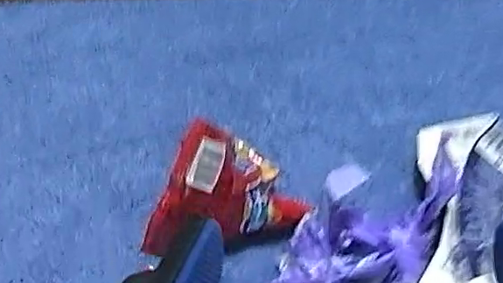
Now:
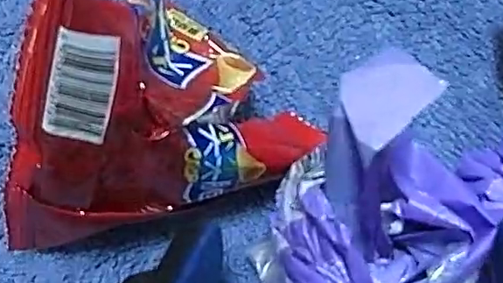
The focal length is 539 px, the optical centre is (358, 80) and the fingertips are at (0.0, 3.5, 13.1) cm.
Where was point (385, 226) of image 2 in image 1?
[342, 241]
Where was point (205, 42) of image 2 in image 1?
[254, 155]
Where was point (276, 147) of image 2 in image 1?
[287, 208]
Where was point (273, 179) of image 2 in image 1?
[287, 224]
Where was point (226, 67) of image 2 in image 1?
[265, 168]
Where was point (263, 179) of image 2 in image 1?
[281, 223]
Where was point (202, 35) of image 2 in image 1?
[253, 152]
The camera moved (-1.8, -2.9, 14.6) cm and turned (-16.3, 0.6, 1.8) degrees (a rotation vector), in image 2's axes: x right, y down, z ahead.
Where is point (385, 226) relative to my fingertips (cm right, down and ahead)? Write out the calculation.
Same point in image 1: (342, 241)
Lens distortion: small
Corrected for the turn = (342, 241) rotated by (16.3, -0.6, -1.8) degrees = (340, 84)
Shift in y = 84 - 226 = -142 px
Pixels from centre = 84 - 80 = 4 px
Depth = (focal length * move down - pixels from centre * move ahead) / shift = (539 * (-2.9) - 4 * 14.6) / (-142) = (-1563.1 - 58.4) / (-142) = -1621.5 / (-142) = 11.4 cm
Right of the camera = (x - centre x) * depth / focal length = (385 - 358) * 11.4 / 539 = 0.6 cm
Down from the camera = (y - centre y) * depth / focal length = (226 - 80) * 11.4 / 539 = 3.1 cm
From the fingertips = (right, down, depth) - fingertips = (0.6, 3.1, 11.4) - (0.0, 3.5, 13.1) = (0.6, -0.4, -1.7) cm
Is that point where the fingertips would close? yes
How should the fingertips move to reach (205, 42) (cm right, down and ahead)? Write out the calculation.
Same point in image 1: (254, 155)
Lens distortion: small
Corrected for the turn = (254, 155) rotated by (16.3, -0.6, -1.8) degrees = (248, 4)
Shift in x = 248 - 205 = 43 px
Pixels from centre = 248 - 358 = -110 px
Depth = (focal length * move right - pixels from centre * move ahead) / shift = (539 * (-1.8) - (-110) * 14.6) / 43 = (-970.2 - (-1606)) / 43 = 635.8 / 43 = 14.8 cm
Right of the camera: about -4.4 cm
Down from the camera: about -1.1 cm
From the fingertips = (right, down, depth) - fingertips = (-4.4, -1.1, 14.8) - (0.0, 3.5, 13.1) = (-4.4, -4.6, 1.7) cm
Is that point where the fingertips would close? no
